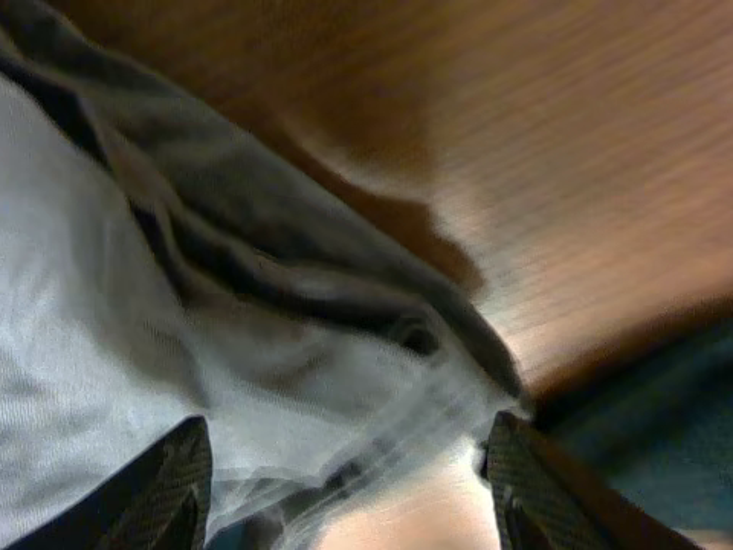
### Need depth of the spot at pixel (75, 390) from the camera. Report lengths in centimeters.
12.3

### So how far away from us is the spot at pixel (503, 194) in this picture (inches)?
4.5

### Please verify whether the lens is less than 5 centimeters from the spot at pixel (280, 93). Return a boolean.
False

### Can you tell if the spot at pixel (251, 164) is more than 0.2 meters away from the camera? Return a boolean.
False

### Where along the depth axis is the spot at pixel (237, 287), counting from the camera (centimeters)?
11.4

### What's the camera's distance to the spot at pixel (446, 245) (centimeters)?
11.9

